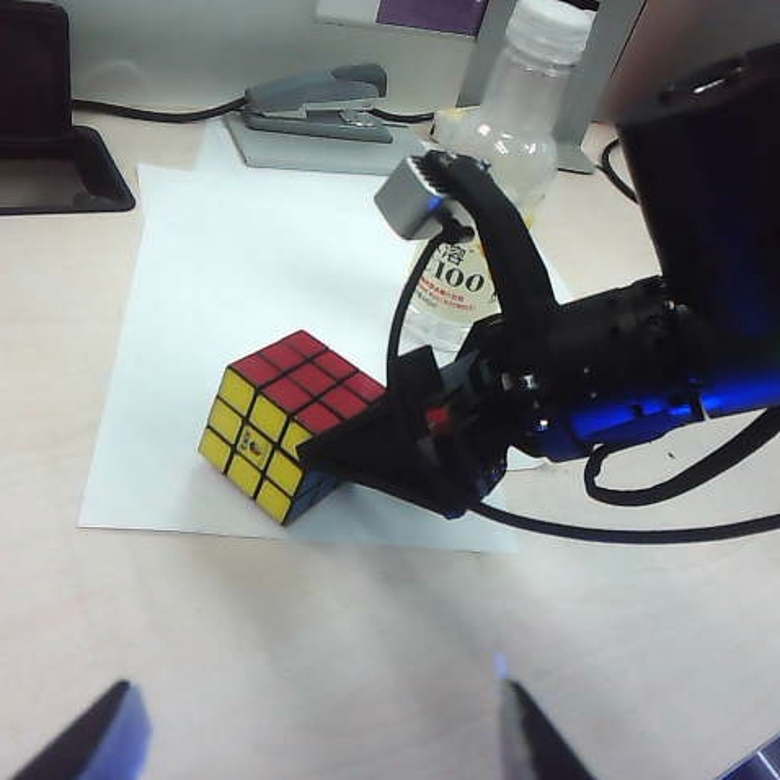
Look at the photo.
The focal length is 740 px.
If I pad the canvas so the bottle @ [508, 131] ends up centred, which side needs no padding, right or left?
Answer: left
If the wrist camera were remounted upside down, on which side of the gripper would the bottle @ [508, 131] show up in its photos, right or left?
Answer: left
